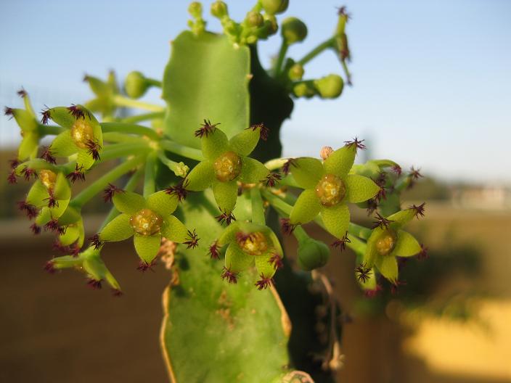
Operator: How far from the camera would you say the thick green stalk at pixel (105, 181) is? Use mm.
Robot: about 124mm
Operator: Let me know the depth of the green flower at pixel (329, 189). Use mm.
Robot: about 111mm
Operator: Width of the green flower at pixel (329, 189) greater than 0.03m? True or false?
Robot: false
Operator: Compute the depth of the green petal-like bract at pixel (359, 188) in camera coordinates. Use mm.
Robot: about 113mm
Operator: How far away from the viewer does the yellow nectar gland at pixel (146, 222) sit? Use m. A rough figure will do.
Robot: about 0.11m
